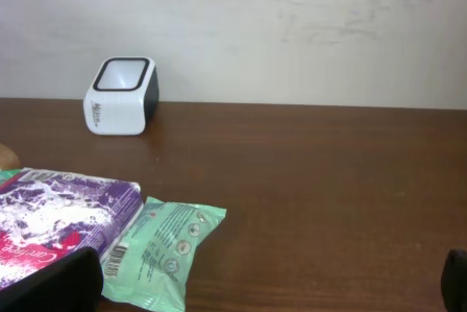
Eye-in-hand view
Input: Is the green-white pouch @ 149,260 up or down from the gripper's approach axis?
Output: Down.
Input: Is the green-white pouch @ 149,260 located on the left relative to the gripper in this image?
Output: Yes.
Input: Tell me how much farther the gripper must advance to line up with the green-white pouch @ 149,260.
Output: 126mm.
